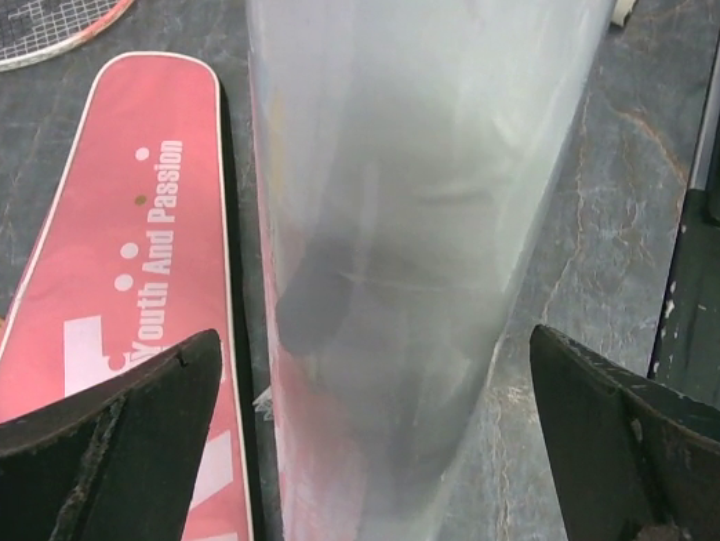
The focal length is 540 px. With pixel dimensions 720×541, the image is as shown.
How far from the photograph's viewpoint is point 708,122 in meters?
0.41

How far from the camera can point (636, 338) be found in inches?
13.87

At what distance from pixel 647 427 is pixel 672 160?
1.262 ft

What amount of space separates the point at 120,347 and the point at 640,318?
343mm

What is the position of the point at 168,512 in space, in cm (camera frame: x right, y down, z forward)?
(-4.0, 5.1, 11.4)

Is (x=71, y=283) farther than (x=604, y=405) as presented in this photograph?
Yes

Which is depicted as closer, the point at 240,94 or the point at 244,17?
the point at 240,94

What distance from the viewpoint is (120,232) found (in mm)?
381

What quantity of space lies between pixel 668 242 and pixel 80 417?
393 mm

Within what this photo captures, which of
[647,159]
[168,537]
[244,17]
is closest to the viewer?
[168,537]

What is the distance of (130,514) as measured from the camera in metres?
0.10

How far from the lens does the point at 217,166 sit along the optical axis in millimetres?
403

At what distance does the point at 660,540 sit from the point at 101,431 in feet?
0.29

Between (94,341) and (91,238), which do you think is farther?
(91,238)

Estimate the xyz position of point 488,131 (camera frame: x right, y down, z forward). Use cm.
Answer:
(2.2, -2.3, 9.0)

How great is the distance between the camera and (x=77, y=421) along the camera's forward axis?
0.09m

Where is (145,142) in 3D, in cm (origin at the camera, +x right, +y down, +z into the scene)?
(-15.9, -9.5, 40.8)

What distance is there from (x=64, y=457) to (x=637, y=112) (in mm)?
454

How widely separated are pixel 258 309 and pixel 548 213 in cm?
21.9

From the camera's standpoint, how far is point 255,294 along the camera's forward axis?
0.38m

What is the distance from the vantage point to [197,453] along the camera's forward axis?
13.1 centimetres

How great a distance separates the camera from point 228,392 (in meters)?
0.34

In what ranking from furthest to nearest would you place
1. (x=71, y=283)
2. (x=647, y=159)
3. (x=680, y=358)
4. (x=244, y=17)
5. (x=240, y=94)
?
1. (x=244, y=17)
2. (x=240, y=94)
3. (x=647, y=159)
4. (x=71, y=283)
5. (x=680, y=358)
